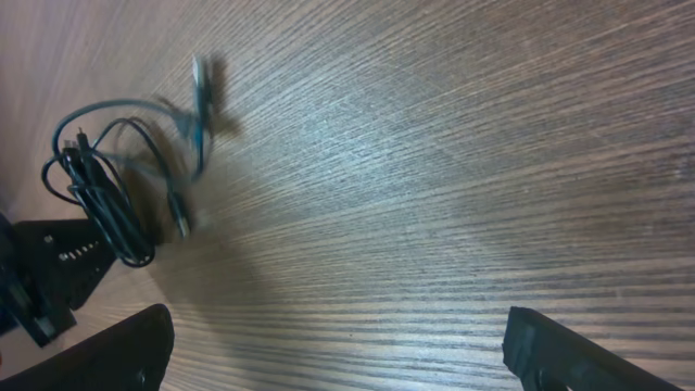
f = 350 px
### so is the knot at (110, 206) left of the tool tip or what
yes

### By how much should the gripper move forward to bring its tips level with the knot at (110, 206) in meters?
0.17 m

